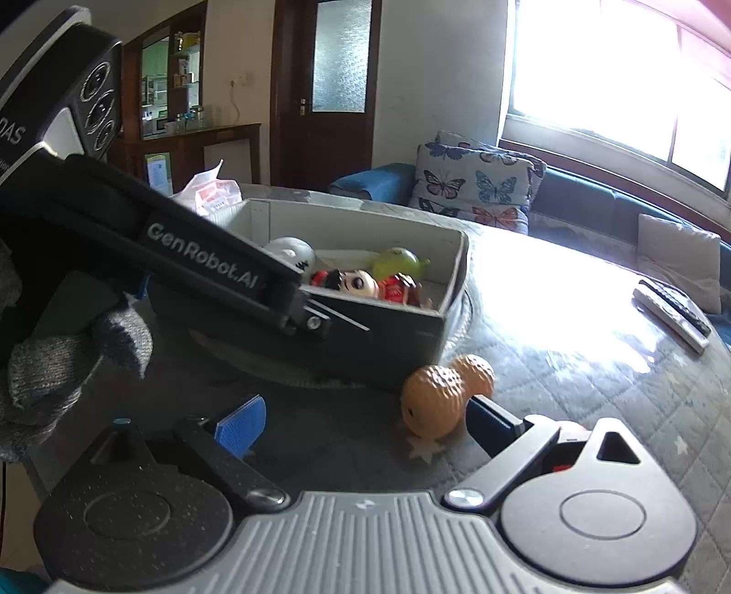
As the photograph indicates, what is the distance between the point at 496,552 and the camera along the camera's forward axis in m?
0.04

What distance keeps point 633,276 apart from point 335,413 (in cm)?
60.1

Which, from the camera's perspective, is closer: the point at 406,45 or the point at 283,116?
the point at 406,45

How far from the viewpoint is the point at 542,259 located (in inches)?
19.13

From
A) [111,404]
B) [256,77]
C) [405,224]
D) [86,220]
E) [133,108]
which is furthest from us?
[133,108]

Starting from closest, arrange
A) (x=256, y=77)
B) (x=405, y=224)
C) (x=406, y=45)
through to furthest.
1. (x=405, y=224)
2. (x=406, y=45)
3. (x=256, y=77)

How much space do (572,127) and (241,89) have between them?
99.83 inches

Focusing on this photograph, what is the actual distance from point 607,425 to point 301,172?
9.019 feet

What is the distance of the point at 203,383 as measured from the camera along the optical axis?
9.22 inches

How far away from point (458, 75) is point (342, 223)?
1838 millimetres

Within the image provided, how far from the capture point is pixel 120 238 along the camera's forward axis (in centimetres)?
6.7

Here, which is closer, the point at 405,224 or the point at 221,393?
the point at 221,393

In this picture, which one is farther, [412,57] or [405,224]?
[412,57]

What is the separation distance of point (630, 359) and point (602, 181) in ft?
6.78

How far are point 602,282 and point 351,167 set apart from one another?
7.136 ft

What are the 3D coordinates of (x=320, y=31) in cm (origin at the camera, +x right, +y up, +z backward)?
(-34.6, 220.5, -188.4)

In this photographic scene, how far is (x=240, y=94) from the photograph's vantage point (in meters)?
2.12

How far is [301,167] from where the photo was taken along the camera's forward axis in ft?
8.07

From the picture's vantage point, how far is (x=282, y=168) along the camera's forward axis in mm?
2410

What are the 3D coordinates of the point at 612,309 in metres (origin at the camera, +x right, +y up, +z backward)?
(0.338, 0.016, -0.375)

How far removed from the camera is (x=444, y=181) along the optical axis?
1.55 meters

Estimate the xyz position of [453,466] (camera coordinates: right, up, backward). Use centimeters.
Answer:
(5.5, -9.0, -19.2)

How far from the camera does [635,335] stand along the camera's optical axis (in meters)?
0.33
